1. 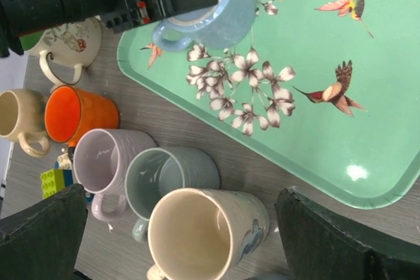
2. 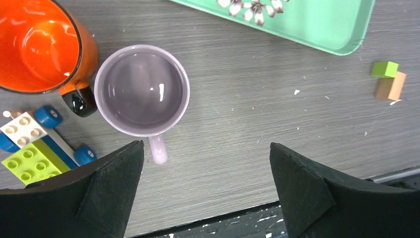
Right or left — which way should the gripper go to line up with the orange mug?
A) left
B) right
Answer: A)
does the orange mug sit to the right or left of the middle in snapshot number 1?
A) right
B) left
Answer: B)
